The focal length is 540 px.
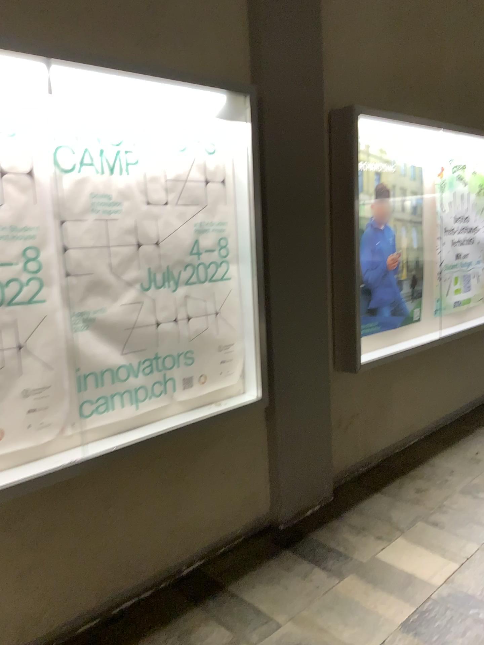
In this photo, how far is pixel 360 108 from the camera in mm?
3127

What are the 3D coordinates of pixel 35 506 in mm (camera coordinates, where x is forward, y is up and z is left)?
(2012, -716, 770)

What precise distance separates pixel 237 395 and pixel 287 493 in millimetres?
684

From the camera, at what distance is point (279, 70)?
2.59 m

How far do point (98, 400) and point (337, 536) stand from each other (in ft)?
4.84

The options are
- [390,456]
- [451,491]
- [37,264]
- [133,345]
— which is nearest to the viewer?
[37,264]

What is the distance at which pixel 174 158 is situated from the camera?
2283 millimetres

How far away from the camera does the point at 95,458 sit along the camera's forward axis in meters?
2.11

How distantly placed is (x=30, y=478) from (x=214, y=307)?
1.06m

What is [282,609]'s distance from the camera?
2.25m

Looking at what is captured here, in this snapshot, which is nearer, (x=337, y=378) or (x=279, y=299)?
(x=279, y=299)

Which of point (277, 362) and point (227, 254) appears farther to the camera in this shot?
point (277, 362)

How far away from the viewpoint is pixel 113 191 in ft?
6.89

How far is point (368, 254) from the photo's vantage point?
3.25m

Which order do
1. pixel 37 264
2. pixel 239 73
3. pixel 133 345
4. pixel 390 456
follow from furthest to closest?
pixel 390 456 → pixel 239 73 → pixel 133 345 → pixel 37 264

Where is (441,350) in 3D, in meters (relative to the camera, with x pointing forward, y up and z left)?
(4.12, -0.27, -1.53)

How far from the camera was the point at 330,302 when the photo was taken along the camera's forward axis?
118 inches

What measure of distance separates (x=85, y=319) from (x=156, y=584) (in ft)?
4.17

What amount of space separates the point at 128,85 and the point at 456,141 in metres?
2.60

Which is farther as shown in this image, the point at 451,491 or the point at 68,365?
the point at 451,491

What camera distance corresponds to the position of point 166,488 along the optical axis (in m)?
2.44

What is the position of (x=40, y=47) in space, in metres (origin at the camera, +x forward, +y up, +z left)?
(1.84, 0.92, 0.69)

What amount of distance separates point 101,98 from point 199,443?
5.09 feet
